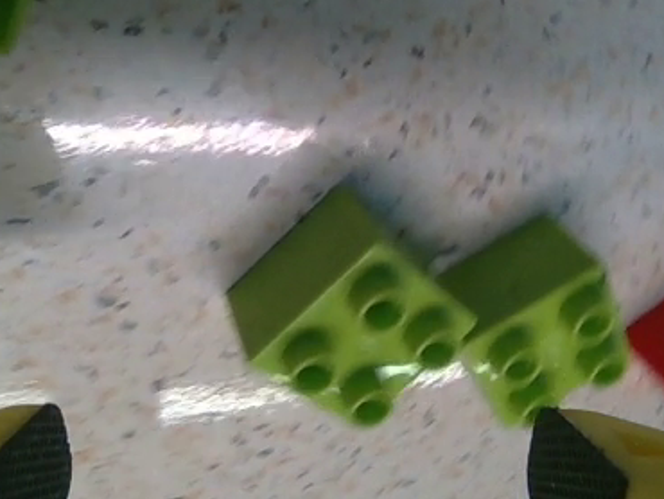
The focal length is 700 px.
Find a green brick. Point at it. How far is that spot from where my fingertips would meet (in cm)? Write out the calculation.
Where the fingertips would meet: at (298, 442), depth ≈ 9.3 cm
Green brick: at (546, 338), depth ≈ 13.6 cm
Ahead = object depth - fingertip depth = 13.6 - 9.3 = 4.3 cm
Right of the fingertips ≈ 4.9 cm
Down from the fingertips ≈ -0.4 cm
Straight-line distance = √(ahead² + right² + down²) = √(4.3² + 4.9² + (-0.4)²) = 6.5 cm
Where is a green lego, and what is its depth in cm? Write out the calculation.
Pixel: (338, 316)
Opposite edges: (273, 247), (406, 385)
Size in pixels = √((406 - 273)² + (385 - 247)²) = 192 px
True size ≈ 3.5 cm
Depth = focal length · true size / size in pixels = 700 · 3.5 / 192 = 12.8 cm
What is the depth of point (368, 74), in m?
0.118
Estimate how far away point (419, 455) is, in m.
0.178
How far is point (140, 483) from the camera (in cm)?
15.4
